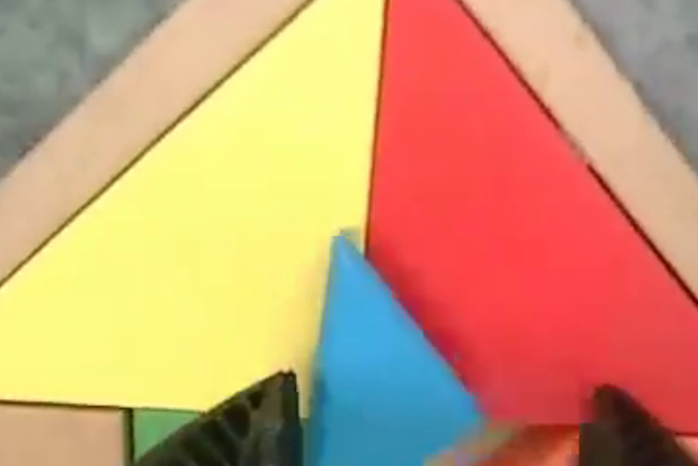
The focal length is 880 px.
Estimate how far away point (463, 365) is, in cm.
14.2
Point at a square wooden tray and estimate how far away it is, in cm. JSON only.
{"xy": [671, 213], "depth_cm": 13.2}
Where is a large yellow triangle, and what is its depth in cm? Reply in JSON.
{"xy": [188, 248], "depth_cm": 13.4}
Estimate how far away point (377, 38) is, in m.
0.12
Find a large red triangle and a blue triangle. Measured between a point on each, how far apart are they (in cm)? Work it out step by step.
Large red triangle: at (515, 231), depth ~ 13.2 cm
Blue triangle: at (371, 387), depth ~ 13.5 cm
Gap across the image ~ 3.2 cm
Depth gap = 13.5 - 13.2 = 0.3 cm
Straight-line distance = sqrt(gap across the image**2 + depth gap**2) = sqrt(3.2**2 + 0.3**2) = 3.2 cm
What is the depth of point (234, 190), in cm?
13.0
